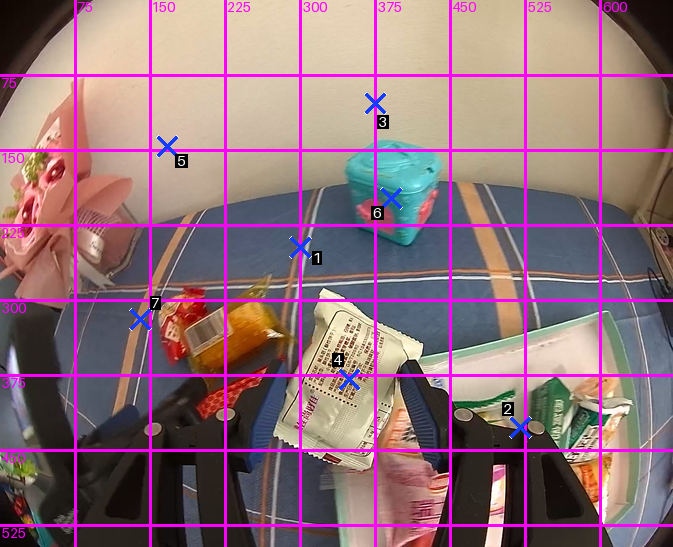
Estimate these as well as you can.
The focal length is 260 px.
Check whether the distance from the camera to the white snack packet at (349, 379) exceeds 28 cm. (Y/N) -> N
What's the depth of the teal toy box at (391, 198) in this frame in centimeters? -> In this image, the depth of the teal toy box at (391, 198) is roughly 21.4 cm.
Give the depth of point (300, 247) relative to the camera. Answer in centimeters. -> From where the picture was taken, point (300, 247) is about 28.2 cm away.
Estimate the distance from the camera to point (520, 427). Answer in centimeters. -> From the look of it, point (520, 427) is 15.5 cm from the camera.
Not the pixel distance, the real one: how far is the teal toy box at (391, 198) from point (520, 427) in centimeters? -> The distance of the teal toy box at (391, 198) from point (520, 427) is about 22.8 cm.
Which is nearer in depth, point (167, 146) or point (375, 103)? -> Out of point (167, 146) and point (375, 103), closest to the camera is point (375, 103).
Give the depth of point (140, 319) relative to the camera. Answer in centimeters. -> The distance between the lens and point (140, 319) is 27.3 cm.
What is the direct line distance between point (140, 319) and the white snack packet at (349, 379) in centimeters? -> The 3D distance between point (140, 319) and the white snack packet at (349, 379) comes to 31.9 cm.
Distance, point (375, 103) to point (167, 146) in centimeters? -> Straight-line distance, point (375, 103) to point (167, 146): 32.9 cm.
